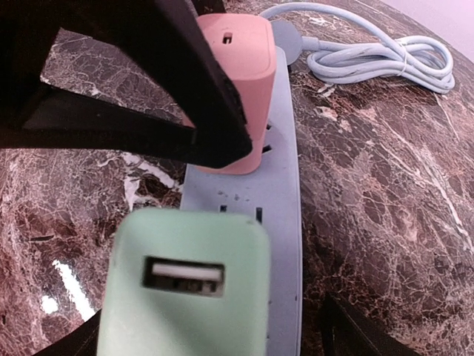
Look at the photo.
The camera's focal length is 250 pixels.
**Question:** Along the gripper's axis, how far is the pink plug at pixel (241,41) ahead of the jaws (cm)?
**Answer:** Roughly 1.4 centimetres ahead of the tips.

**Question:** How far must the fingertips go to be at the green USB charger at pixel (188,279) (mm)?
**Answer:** 55 millimetres from the fingertips.

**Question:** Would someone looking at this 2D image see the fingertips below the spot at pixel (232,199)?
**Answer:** Yes.

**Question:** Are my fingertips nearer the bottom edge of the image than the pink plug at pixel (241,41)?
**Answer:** Yes.

